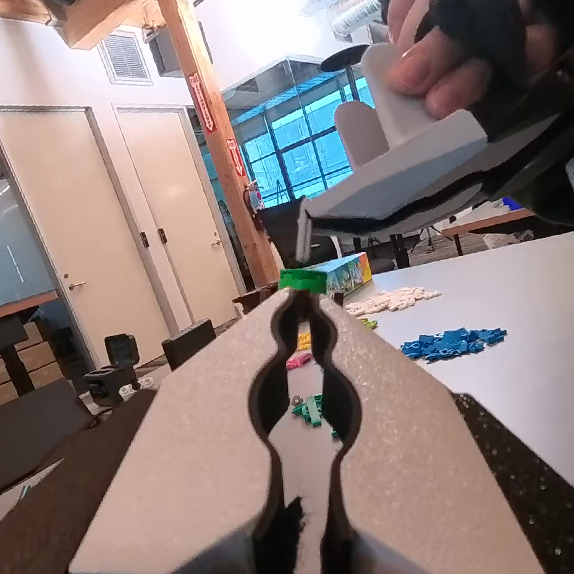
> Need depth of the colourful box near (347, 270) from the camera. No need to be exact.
It's 102 cm away.
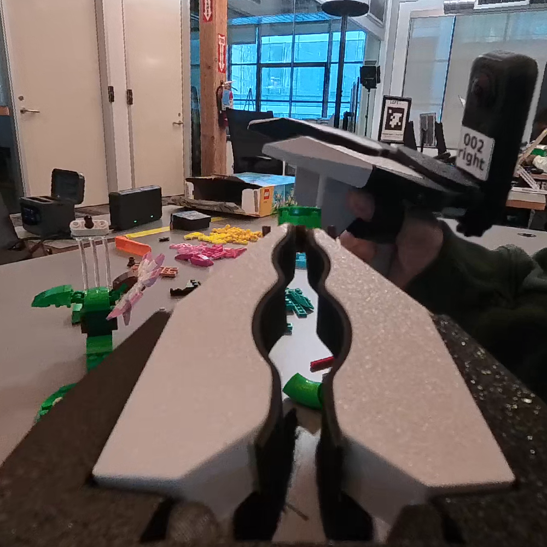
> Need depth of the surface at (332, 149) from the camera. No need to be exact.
It's 26 cm away.
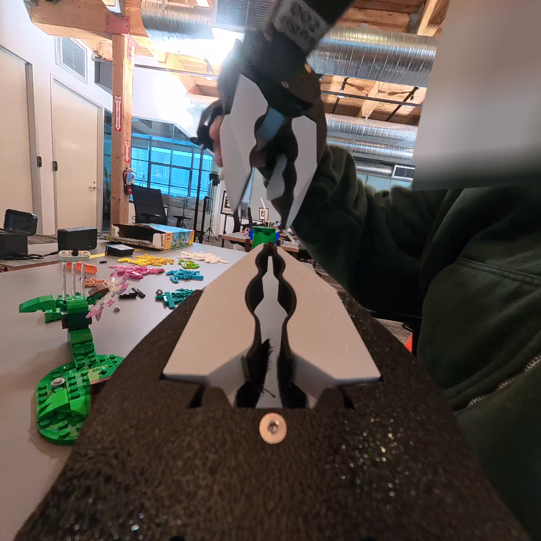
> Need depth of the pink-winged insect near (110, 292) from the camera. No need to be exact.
It's 25 cm away.
